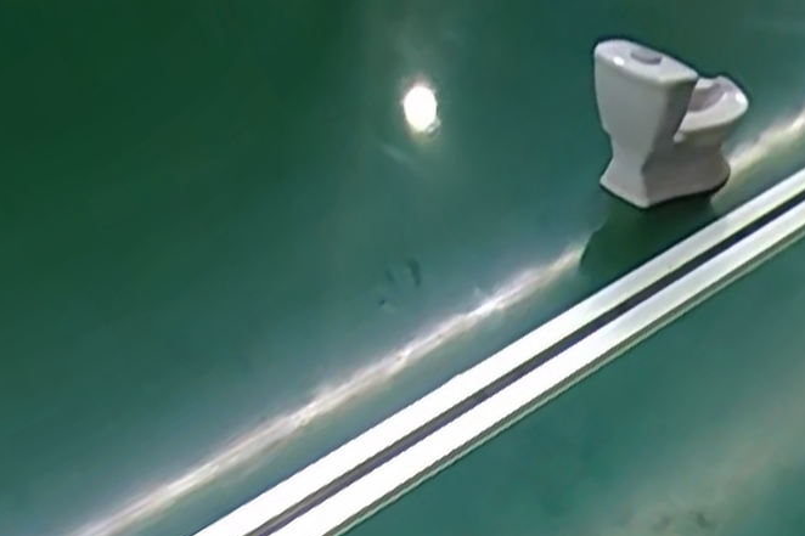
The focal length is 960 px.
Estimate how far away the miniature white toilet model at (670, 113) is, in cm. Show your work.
Edge pixels: (639, 43), (639, 208)
Physical size ≈ 10.7 cm
Size in the image = 208 − 43 = 165 px
Distance from the camera = focal length × physical size / size in the image = 960 × 10.7 / 165 = 62.3 cm
